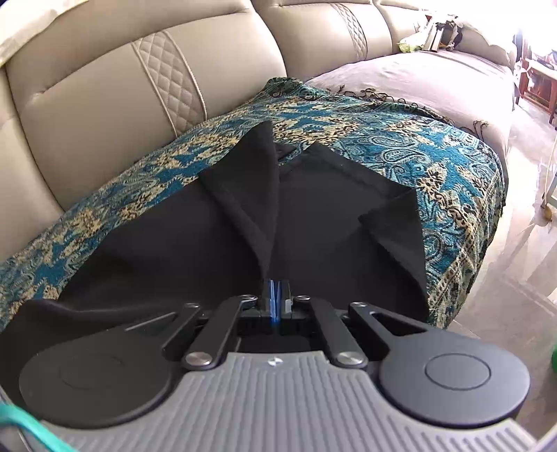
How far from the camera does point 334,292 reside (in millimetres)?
173

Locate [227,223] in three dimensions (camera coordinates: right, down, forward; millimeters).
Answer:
(-42, 2, 221)

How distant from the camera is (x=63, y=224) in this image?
29.7 centimetres

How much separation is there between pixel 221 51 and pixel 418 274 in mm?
576

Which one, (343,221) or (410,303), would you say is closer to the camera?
(410,303)

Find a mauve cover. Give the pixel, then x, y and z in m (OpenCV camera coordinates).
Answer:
(418,73), at (0.392, -0.407, 0.552)

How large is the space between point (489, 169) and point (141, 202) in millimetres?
455

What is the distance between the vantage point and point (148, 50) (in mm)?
400

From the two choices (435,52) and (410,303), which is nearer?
(410,303)

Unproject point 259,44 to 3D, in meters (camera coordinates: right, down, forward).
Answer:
(-0.040, -0.441, 0.541)

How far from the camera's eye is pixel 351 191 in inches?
9.39

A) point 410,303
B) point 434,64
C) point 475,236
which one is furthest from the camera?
point 434,64

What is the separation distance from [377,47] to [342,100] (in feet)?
1.98

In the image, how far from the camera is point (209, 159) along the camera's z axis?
12.48 inches

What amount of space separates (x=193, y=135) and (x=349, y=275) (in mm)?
357

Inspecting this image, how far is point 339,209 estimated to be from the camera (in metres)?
0.22

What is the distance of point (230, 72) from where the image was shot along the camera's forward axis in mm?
511

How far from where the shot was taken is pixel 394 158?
0.28m
